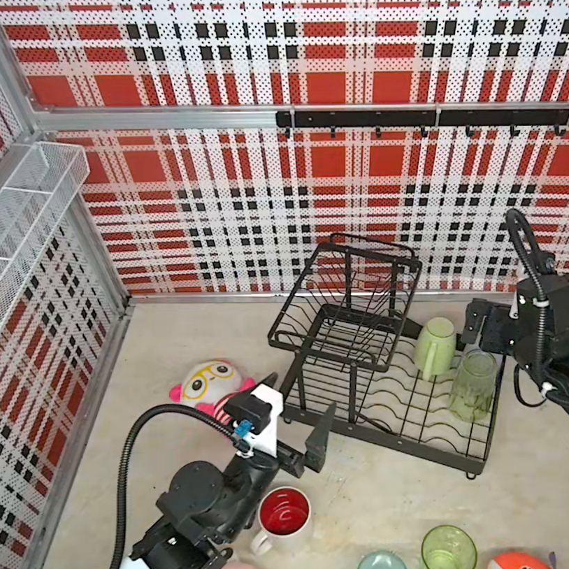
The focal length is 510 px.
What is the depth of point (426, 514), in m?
0.898
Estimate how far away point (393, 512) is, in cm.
89.6
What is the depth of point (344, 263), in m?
1.003
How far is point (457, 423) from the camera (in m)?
1.005
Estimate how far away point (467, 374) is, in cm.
91.3
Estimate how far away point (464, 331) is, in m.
0.729
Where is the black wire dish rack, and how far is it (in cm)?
(352, 371), 82.3 cm
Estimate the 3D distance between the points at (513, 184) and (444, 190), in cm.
14.0
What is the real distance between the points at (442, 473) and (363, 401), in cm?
20.4
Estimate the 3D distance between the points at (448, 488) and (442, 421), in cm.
13.3
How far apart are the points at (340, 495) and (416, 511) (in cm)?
13.8
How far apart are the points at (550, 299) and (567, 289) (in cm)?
2.4
